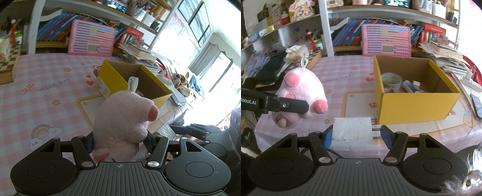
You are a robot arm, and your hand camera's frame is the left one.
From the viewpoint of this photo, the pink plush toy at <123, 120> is 107mm away.
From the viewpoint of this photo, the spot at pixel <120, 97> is 114mm away.
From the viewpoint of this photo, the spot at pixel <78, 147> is 79mm away.
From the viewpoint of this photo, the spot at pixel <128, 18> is 612mm away.
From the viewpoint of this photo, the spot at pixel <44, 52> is 478mm away.
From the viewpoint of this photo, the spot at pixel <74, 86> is 397mm away.
